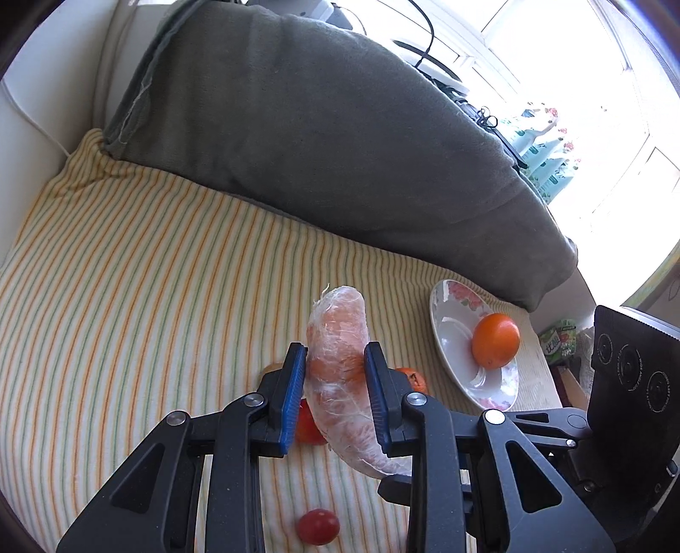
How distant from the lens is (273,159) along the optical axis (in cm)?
21.8

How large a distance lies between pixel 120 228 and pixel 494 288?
0.538 metres

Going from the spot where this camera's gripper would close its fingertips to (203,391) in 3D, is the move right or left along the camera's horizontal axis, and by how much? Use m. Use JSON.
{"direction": "left", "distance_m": 0.080}

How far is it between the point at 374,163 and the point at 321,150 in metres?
0.051

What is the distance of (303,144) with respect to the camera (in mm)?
206

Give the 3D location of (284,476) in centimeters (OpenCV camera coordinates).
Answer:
(-3.1, 11.7, 12.5)

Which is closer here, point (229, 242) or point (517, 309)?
point (229, 242)

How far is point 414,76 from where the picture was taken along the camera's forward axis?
15.6cm

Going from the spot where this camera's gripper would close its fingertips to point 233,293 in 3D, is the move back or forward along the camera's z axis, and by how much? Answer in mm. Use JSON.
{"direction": "forward", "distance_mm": 57}

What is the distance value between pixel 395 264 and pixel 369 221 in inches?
2.40

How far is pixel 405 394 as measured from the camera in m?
0.081

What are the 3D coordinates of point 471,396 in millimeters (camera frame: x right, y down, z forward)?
(126, 105, 202)

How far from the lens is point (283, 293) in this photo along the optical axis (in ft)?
0.693

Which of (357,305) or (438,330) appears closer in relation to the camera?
(357,305)

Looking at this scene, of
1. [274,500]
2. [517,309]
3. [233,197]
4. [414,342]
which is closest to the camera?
[274,500]

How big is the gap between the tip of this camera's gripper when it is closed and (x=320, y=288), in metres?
0.110

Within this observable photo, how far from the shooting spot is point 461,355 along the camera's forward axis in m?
0.274

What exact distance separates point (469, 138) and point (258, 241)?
21.9cm

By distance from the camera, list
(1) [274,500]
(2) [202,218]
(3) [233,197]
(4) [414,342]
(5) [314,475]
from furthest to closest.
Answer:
(4) [414,342] → (3) [233,197] → (2) [202,218] → (5) [314,475] → (1) [274,500]

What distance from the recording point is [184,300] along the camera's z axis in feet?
0.532

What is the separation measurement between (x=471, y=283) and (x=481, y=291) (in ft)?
0.101

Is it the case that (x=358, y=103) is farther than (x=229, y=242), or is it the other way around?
(x=229, y=242)

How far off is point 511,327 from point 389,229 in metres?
0.192

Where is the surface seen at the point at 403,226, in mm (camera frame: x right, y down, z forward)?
(80, -65, 295)

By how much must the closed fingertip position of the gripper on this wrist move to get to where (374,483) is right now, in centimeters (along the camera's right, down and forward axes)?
(2.8, 10.8, 1.3)

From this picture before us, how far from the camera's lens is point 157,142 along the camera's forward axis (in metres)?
0.175

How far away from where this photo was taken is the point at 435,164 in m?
0.222
